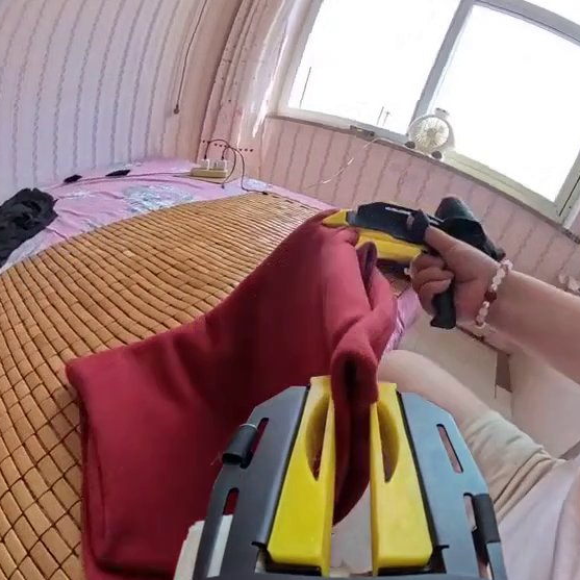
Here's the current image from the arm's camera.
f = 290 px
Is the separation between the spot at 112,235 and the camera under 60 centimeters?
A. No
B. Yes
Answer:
A
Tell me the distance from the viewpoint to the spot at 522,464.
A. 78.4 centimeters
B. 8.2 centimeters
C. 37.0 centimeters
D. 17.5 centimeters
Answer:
D
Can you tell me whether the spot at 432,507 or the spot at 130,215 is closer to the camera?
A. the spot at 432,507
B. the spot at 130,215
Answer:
A
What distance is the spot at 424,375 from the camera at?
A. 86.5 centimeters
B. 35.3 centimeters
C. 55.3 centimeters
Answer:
B
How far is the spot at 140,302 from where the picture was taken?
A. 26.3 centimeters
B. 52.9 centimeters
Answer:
B
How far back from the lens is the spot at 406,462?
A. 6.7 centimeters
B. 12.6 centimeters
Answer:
A
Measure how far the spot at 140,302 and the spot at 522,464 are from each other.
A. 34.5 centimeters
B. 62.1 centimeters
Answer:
B
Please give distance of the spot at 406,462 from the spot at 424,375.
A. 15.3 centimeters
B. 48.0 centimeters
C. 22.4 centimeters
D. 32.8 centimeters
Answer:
D
